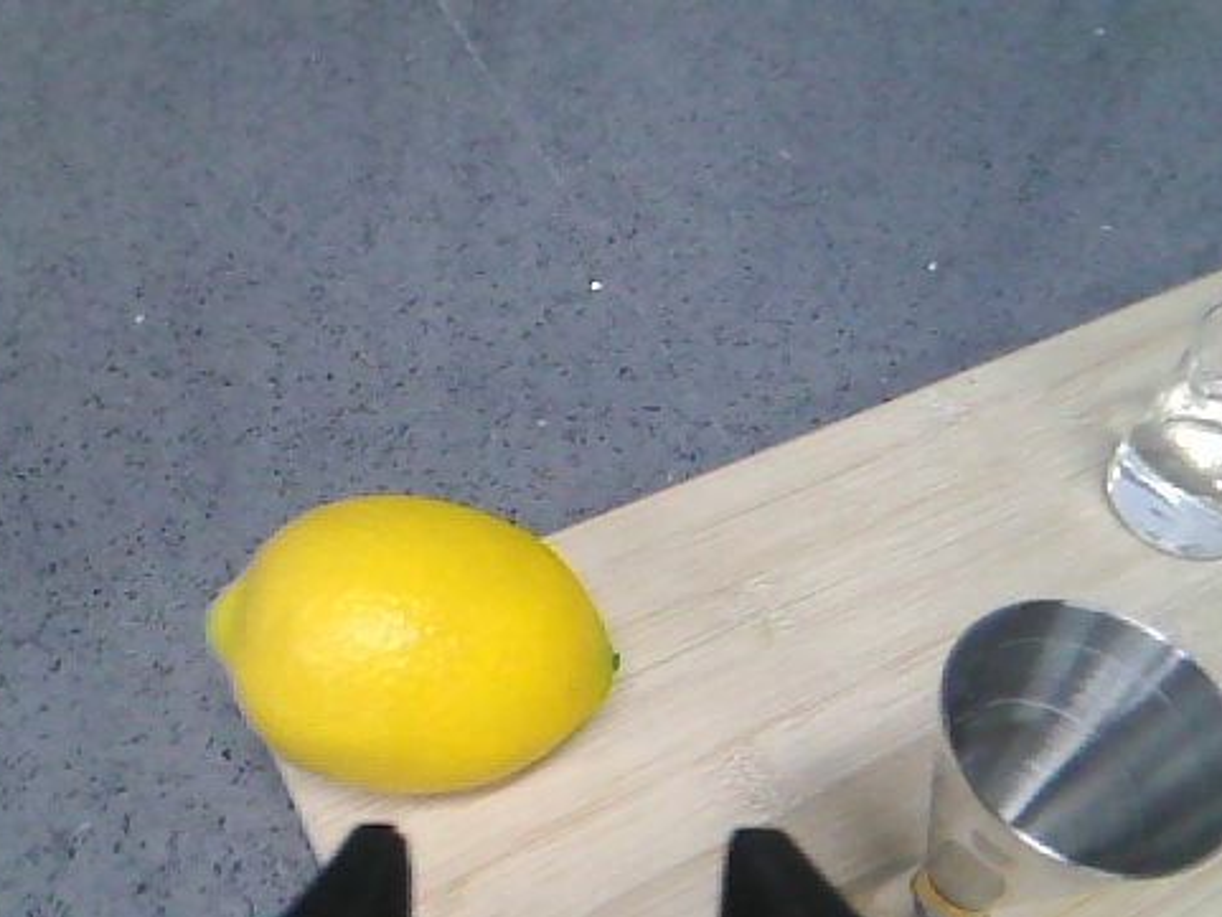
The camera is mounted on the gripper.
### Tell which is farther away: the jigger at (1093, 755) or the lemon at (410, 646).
the lemon

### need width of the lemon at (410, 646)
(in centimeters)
roughly 7.5 cm

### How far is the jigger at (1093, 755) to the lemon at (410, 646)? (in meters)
roughly 0.130 m

